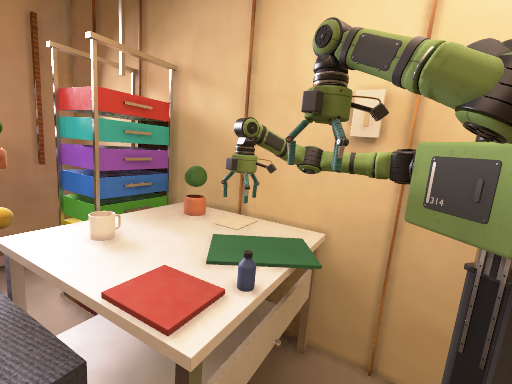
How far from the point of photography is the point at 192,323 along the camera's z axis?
2.150 ft

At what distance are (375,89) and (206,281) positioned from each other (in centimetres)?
115.9

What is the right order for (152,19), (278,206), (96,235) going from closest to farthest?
1. (96,235)
2. (278,206)
3. (152,19)

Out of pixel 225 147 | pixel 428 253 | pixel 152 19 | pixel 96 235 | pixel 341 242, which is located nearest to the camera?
pixel 96 235

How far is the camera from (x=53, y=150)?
2.495m

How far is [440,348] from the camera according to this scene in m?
1.265

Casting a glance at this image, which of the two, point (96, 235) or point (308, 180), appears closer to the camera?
point (96, 235)

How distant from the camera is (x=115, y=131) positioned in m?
1.587

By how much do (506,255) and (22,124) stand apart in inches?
122.95

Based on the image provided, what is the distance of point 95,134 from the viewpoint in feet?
4.852

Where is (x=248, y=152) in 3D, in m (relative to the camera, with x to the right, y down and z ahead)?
(-0.023, -0.122, 0.817)

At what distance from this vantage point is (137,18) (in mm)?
2027

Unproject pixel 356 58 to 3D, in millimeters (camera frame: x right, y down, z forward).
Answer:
(161, -213, 423)

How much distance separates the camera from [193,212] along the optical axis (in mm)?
1586

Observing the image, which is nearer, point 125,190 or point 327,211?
point 327,211

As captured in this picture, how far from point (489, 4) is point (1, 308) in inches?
88.07

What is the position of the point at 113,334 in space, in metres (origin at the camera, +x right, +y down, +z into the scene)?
(-0.674, 0.674, 1.253)

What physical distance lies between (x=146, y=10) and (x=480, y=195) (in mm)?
2347

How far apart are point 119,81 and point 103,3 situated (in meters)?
0.659

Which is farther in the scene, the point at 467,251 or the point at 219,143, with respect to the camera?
the point at 219,143

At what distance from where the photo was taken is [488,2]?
1.052m

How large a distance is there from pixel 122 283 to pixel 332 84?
2.497 feet

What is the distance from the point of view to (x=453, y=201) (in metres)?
0.616
